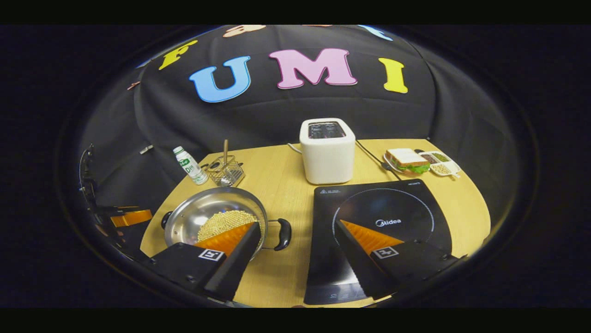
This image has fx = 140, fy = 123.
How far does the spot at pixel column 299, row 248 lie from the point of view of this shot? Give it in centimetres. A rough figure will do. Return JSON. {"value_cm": 25}
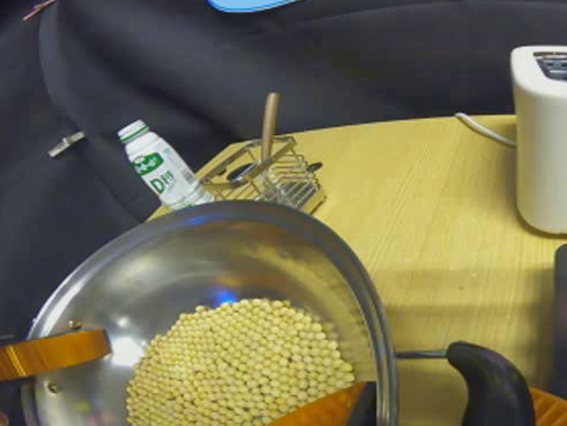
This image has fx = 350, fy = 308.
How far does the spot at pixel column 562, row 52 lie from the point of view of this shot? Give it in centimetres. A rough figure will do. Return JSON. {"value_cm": 22}
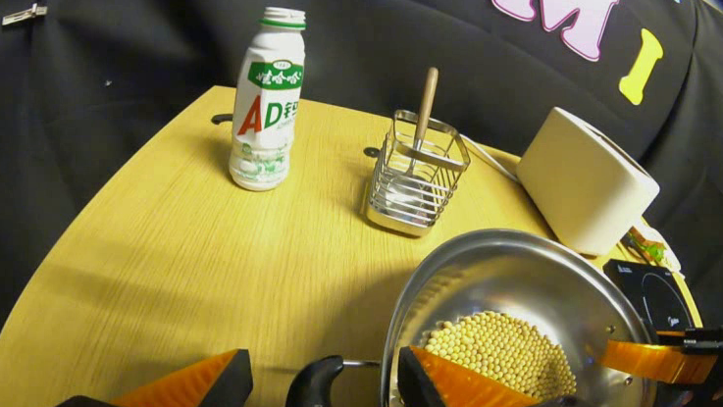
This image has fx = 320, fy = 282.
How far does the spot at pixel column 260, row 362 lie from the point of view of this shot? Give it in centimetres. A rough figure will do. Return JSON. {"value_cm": 17}
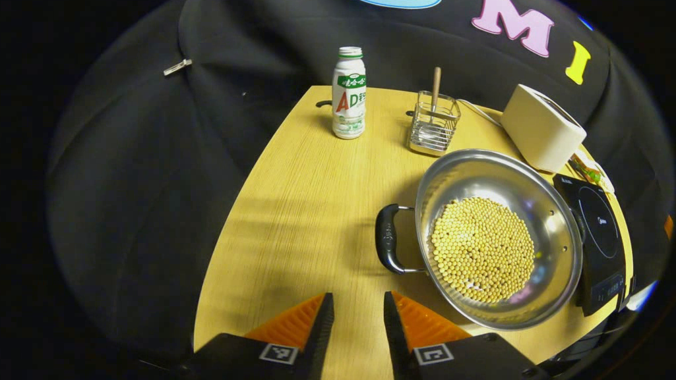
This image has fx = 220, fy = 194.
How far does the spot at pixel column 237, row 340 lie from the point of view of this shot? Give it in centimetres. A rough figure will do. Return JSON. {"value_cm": 6}
